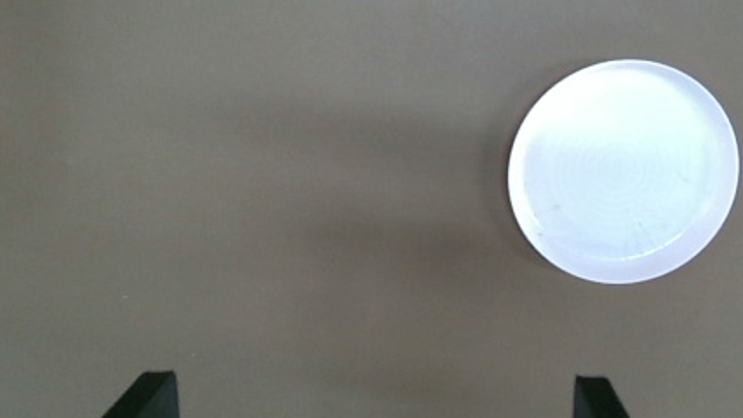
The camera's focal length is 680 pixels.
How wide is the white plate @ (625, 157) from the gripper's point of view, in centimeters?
18.6
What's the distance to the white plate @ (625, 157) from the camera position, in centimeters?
55.2
